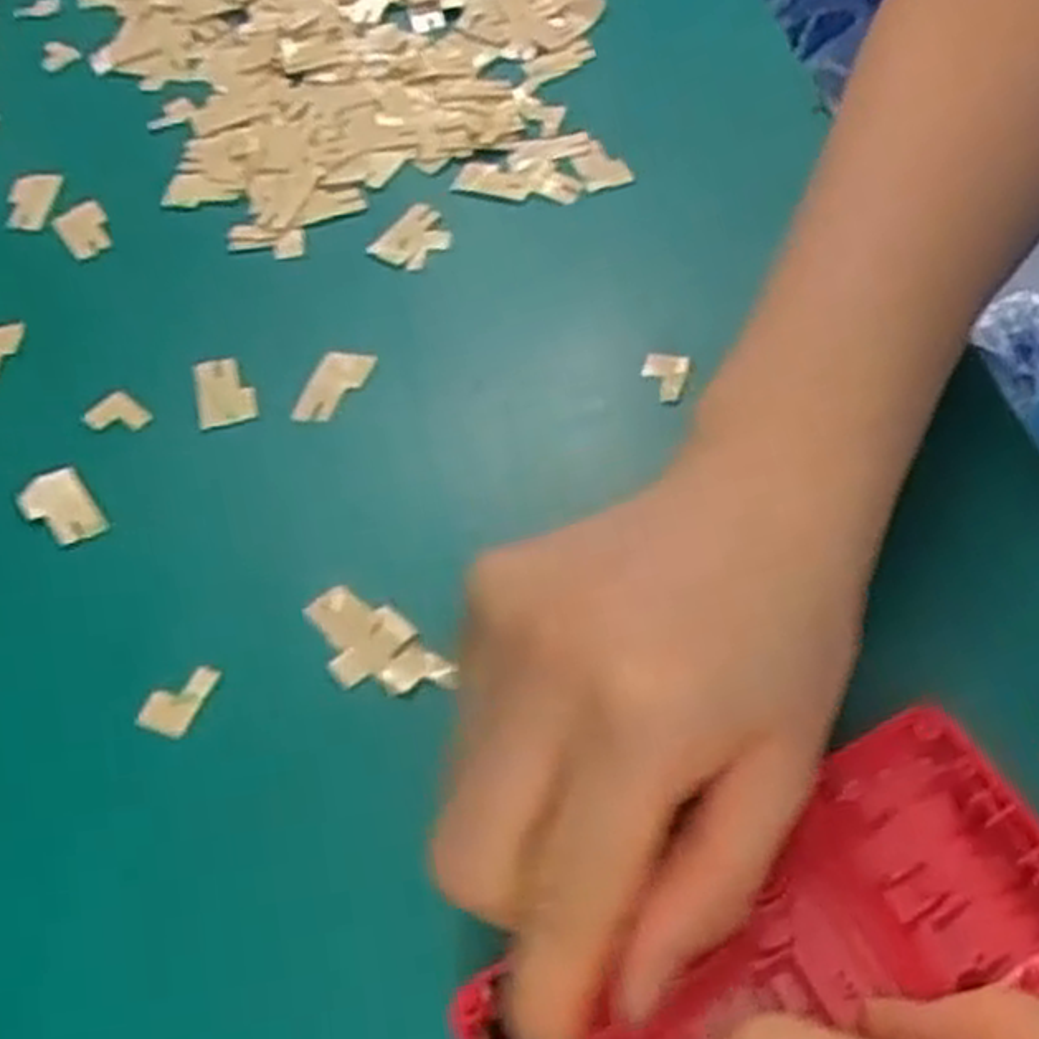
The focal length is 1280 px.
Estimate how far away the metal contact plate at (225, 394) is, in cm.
38.7
